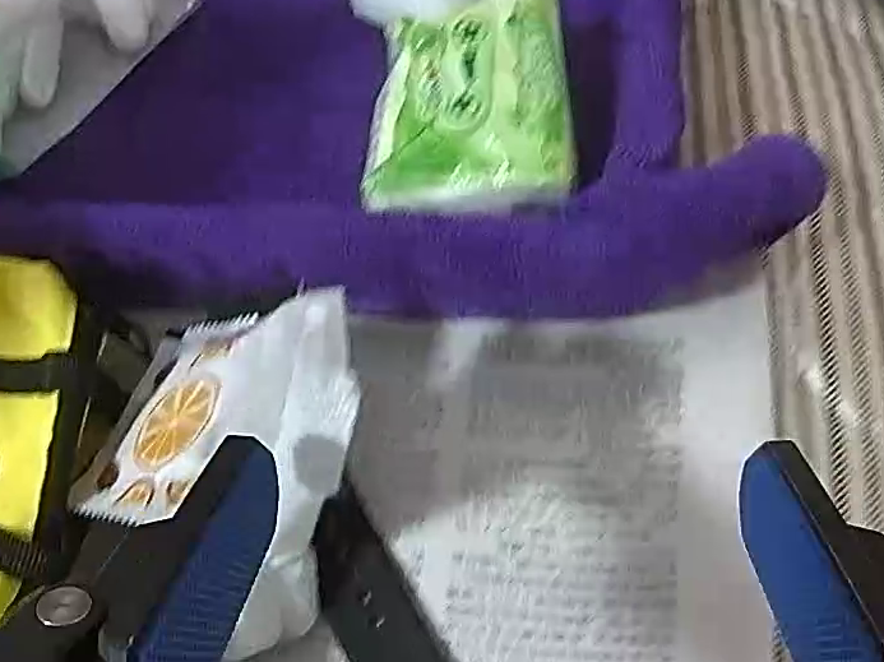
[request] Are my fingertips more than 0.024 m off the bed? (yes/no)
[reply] Yes.
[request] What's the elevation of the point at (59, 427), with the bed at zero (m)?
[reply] 0.029 m.
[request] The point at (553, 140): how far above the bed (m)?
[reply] 0.033 m.
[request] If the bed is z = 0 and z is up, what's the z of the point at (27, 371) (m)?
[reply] 0.029 m.
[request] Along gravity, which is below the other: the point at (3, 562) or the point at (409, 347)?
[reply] The point at (409, 347).
